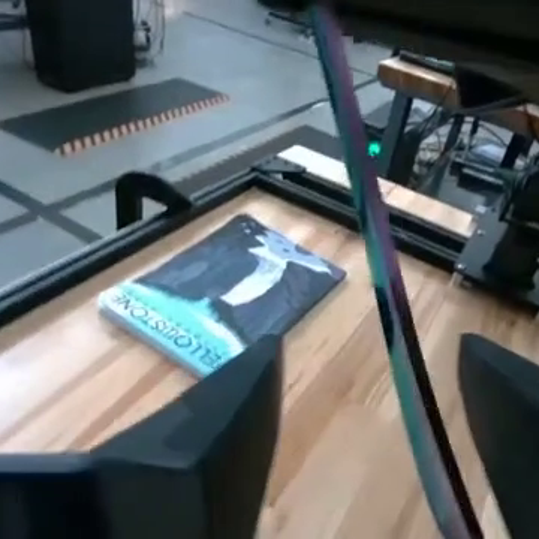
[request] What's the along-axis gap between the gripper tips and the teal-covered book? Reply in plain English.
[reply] Looking down the gripper's axis, the fingertips are behind the teal-covered book by 36.2cm.
